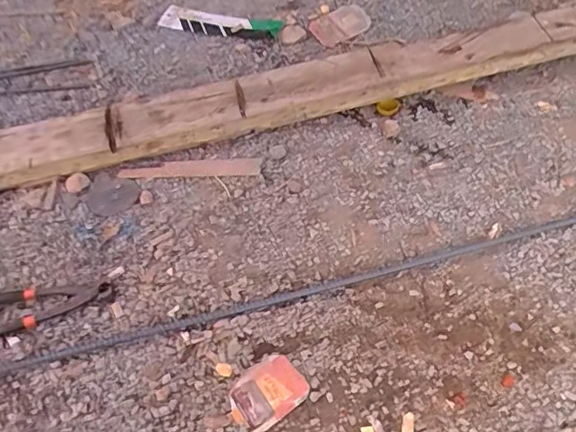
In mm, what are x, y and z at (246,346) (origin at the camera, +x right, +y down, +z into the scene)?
(-51, 166, 646)

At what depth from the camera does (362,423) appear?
0.59 metres

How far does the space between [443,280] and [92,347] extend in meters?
0.47

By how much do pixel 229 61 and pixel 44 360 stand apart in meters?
0.60

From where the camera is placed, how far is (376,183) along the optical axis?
2.646 ft

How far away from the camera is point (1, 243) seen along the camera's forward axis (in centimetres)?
73.4

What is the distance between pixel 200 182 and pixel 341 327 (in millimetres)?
317

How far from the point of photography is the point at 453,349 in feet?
2.09

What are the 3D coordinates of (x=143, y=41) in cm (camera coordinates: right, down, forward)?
(-26.6, -32.5, 98.6)

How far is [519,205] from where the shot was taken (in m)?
0.76

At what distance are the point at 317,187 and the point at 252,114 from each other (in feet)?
0.52

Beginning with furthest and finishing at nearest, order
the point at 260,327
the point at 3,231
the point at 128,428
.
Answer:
the point at 3,231 → the point at 260,327 → the point at 128,428

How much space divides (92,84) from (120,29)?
0.504 ft

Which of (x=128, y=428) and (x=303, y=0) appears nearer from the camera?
(x=128, y=428)

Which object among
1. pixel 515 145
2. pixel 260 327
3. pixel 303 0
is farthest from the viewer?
pixel 303 0

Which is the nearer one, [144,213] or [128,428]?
[128,428]

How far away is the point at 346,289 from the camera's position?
69.1 centimetres

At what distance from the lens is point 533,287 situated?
0.68 m

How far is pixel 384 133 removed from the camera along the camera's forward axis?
0.87m

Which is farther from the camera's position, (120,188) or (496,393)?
(120,188)

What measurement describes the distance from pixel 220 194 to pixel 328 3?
1.788ft

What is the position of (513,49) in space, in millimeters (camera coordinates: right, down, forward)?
(408, -300, 888)

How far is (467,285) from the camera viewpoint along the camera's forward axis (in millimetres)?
692
